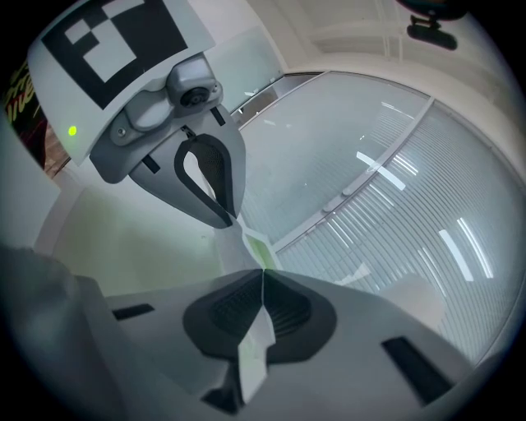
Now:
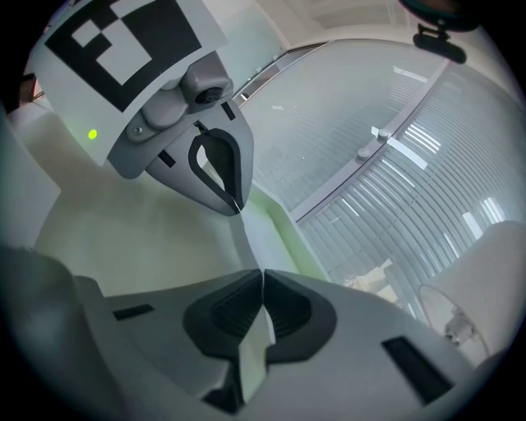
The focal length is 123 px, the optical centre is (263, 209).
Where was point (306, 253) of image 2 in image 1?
hidden
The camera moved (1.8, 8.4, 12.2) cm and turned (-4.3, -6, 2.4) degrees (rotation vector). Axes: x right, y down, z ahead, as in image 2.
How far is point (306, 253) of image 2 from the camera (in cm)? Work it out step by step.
Match in image 1: hidden, so can't triangulate
Estimated depth ≈ 23.2 cm
